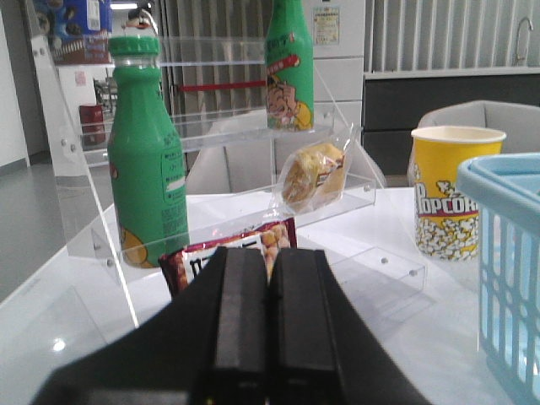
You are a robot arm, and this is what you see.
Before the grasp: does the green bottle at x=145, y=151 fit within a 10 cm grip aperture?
yes
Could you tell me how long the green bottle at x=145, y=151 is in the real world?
Roughly 20.1 cm.
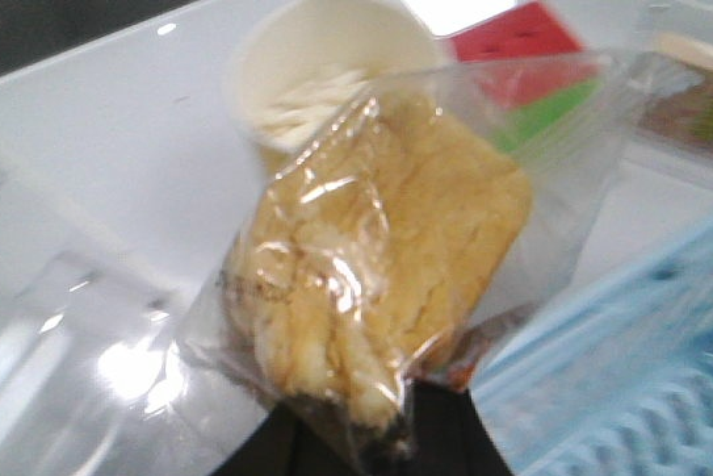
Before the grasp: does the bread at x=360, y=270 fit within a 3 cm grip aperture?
no
